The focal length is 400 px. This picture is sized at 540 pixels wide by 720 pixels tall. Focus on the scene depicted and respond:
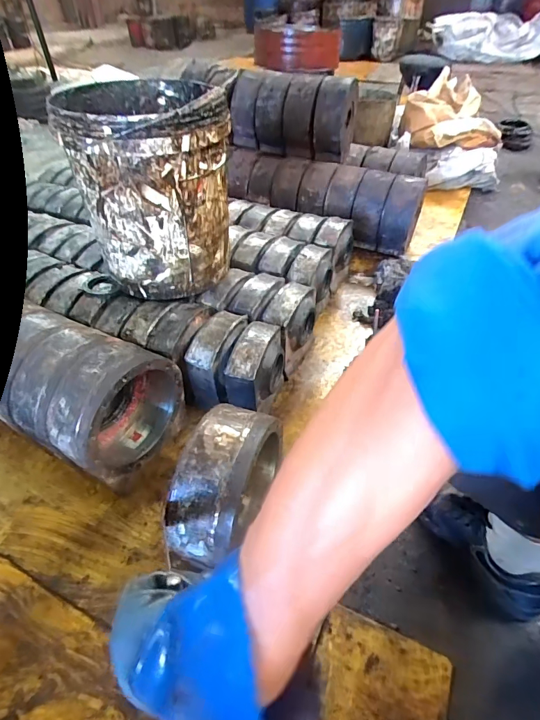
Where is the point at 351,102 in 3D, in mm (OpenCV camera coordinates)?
(255, -803, 1242)

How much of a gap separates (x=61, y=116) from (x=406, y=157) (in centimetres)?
108.2

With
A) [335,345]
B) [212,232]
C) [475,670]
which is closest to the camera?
[475,670]

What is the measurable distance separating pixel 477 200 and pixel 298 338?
1.23m

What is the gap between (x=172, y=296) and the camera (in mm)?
822

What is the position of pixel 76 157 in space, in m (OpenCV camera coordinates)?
(-0.312, -0.328, 0.642)

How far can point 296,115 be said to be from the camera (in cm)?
114.9

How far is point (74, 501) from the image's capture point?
71.1 cm

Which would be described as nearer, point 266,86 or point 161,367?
point 161,367

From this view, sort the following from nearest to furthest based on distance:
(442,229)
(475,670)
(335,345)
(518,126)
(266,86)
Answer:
(475,670) → (335,345) → (266,86) → (442,229) → (518,126)

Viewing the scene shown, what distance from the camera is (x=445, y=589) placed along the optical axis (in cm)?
61.2

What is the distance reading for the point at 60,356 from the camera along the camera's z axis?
64.2 cm

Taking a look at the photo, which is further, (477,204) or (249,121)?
(477,204)

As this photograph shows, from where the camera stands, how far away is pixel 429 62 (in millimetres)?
2281

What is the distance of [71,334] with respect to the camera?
0.68m

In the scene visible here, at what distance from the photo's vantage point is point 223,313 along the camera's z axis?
80.7cm

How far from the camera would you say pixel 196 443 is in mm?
524

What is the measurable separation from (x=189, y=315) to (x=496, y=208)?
1.31 m

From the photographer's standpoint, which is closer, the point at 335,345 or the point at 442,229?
the point at 335,345

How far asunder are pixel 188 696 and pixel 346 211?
1.23 m

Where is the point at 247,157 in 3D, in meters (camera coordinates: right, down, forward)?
(-0.080, -0.715, 1.401)

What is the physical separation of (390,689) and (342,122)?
52.92 inches

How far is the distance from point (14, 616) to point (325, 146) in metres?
1.35
